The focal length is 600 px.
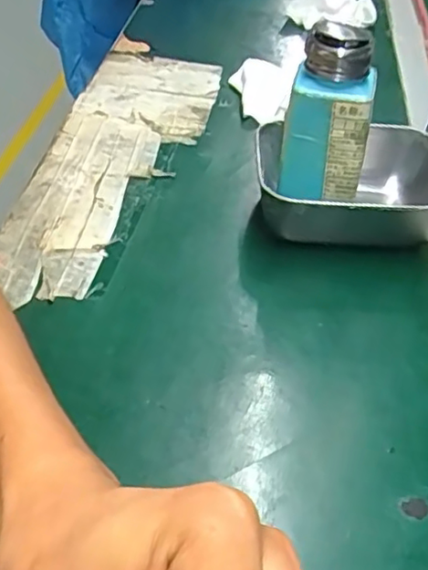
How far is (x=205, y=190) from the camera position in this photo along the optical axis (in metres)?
0.468

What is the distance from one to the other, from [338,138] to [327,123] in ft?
0.039

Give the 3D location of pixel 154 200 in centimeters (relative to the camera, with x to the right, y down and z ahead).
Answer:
(-4.3, -6.2, 45.2)

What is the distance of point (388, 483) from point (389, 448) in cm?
2.1

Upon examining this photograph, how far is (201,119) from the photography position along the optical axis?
0.548m

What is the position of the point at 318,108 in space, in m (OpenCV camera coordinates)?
(0.063, -0.106, 0.367)

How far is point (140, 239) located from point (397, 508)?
0.239 metres

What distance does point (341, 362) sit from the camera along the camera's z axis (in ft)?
1.143

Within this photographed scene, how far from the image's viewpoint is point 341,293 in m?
0.389

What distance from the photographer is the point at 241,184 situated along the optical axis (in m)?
0.475

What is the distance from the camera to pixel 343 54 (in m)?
0.352

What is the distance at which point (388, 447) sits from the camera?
30.4 centimetres

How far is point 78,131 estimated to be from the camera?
515 millimetres

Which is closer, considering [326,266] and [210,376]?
[210,376]

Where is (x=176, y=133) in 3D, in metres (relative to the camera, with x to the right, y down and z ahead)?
(-0.031, -0.129, 0.525)

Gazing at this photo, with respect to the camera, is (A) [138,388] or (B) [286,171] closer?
(A) [138,388]

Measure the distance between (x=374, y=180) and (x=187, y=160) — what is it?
0.149 m

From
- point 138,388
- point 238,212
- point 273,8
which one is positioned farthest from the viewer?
point 273,8

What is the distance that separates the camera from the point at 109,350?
1.122ft

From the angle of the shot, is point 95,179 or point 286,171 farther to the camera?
point 95,179

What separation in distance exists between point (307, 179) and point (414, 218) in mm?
77

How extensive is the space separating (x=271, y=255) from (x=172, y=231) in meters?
0.072

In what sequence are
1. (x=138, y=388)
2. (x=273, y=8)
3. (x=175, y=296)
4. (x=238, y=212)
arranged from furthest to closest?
(x=273, y=8) → (x=238, y=212) → (x=175, y=296) → (x=138, y=388)
